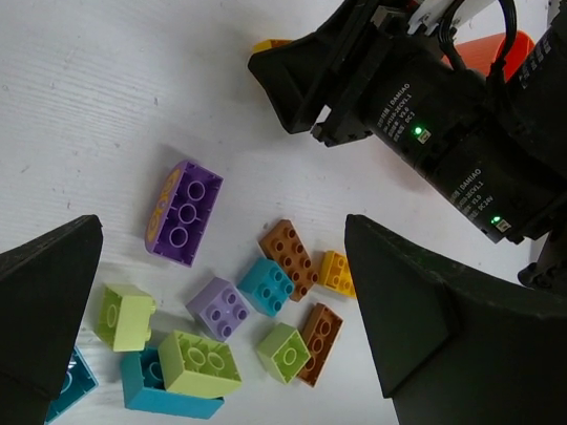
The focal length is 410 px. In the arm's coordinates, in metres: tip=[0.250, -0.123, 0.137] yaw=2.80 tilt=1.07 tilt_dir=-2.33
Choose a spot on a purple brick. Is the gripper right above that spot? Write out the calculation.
Purple brick: pixel (177, 222)
Where the gripper would land: (103, 212)
Gap right in the picture ≈ 0.043 m
Gap up in the picture ≈ -0.008 m
Picture right, in the arm's axes = (cos(yaw), sin(yaw)) = (cos(2.80), sin(2.80)) = (-0.942, 0.335)
Picture up, in the arm's axes = (-sin(yaw), cos(yaw)) = (-0.335, -0.942)
Move = gap right · picture right + gap up · picture up = 0.043 · (-0.942, 0.335) + (-0.008) · (-0.335, -0.942) = (-0.038, 0.022) m
Target = tip + move = (0.250, -0.123) + (-0.038, 0.022) = (0.212, -0.101) m
Distance to move = √((-0.038)² + 0.022²) = 0.044 m
Lined up (within 0.02 m)? 0.044 ≥ 0.02, so no
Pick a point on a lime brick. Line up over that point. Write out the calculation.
Lime brick: pixel (198, 367)
Where the gripper would land: (103, 212)
Gap right in the picture ≈ 0.048 m
Gap up in the picture ≈ -0.097 m
Picture right, in the arm's axes = (cos(yaw), sin(yaw)) = (cos(2.80), sin(2.80)) = (-0.942, 0.335)
Picture up, in the arm's axes = (-sin(yaw), cos(yaw)) = (-0.335, -0.942)
Move = gap right · picture right + gap up · picture up = 0.048 · (-0.942, 0.335) + (-0.097) · (-0.335, -0.942) = (-0.013, 0.107) m
Target = tip + move = (0.250, -0.123) + (-0.013, 0.107) = (0.237, -0.016) m
Distance to move = √((-0.013)² + 0.107²) = 0.108 m
Already lined up (within 0.02 m)? 0.108 ≥ 0.02, so no
